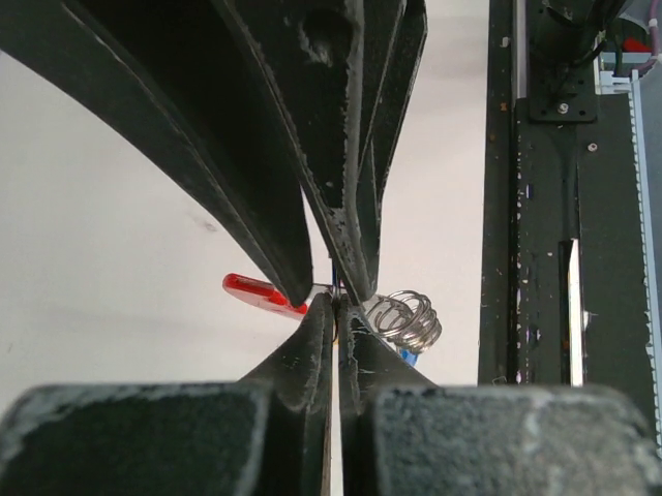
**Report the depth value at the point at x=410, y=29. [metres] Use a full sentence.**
The point at x=410, y=29 is at a depth of 0.112 metres.

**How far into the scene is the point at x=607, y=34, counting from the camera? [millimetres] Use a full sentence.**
Relative to the camera, the point at x=607, y=34 sits at a depth of 502 millimetres.

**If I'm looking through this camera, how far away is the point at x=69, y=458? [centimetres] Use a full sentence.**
Looking through the camera, the point at x=69, y=458 is about 3.1 centimetres away.

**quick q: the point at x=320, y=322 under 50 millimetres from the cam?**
no

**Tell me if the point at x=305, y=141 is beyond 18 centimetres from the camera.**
no

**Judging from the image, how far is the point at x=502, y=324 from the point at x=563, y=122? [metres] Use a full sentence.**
The direct distance between the point at x=502, y=324 and the point at x=563, y=122 works out to 0.234 metres.

